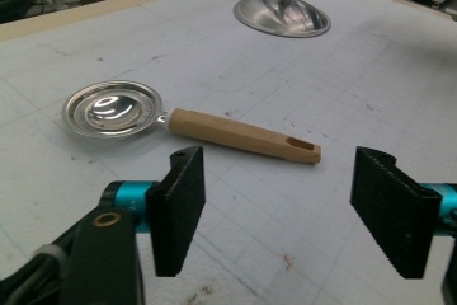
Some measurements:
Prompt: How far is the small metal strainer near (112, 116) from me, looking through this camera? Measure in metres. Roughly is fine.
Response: Around 0.22 metres.

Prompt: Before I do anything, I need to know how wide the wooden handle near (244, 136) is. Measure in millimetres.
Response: Around 20 millimetres.

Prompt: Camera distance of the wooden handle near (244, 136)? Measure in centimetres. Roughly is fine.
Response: Around 21 centimetres.

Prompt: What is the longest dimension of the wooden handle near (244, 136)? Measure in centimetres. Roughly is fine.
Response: Around 12 centimetres.

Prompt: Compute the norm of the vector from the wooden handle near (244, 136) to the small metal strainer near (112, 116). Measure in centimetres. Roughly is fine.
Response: Around 11 centimetres.

